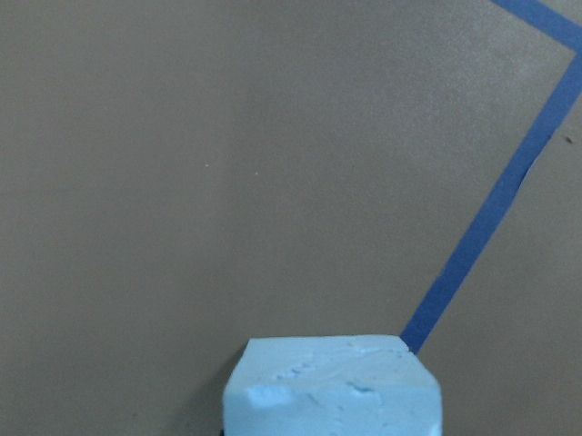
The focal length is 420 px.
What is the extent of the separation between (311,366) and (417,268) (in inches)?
2.60

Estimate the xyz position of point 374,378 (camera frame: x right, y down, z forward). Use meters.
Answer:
(0.026, 0.050, 0.129)

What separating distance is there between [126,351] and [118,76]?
11.8 centimetres

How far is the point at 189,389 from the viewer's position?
17.9cm

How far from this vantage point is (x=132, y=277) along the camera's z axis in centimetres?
18.0

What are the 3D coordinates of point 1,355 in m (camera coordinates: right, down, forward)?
(-0.126, 0.061, 0.181)

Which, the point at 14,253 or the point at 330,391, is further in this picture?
the point at 14,253

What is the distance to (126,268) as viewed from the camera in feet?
0.592

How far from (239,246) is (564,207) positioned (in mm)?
138

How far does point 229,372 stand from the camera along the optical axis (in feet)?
0.588

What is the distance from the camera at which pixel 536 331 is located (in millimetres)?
177

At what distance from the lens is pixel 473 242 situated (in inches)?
6.98

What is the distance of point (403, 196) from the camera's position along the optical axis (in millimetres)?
178

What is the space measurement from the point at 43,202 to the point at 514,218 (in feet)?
0.661

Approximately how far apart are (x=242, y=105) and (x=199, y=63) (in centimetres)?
2.6

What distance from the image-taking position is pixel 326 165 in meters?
0.179

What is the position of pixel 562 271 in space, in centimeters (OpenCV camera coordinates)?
(11.4, 2.3, 17.6)

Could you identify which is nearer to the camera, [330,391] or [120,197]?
[330,391]

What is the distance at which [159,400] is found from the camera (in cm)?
18.0

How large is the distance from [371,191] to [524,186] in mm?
64
